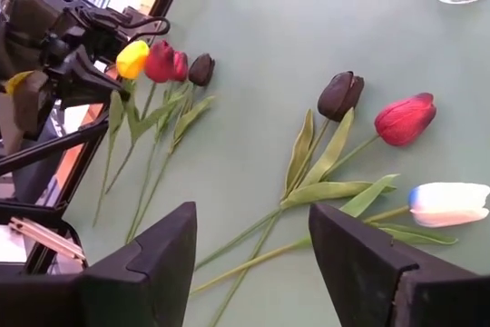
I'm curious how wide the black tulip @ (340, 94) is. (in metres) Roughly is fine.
0.03 metres

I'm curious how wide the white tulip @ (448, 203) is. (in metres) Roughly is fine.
0.03 metres

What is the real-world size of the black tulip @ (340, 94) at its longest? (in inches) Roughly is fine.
2 inches

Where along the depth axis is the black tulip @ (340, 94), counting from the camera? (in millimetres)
268 millimetres

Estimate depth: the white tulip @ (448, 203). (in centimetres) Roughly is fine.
20 centimetres

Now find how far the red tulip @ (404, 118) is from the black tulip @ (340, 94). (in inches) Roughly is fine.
2 inches

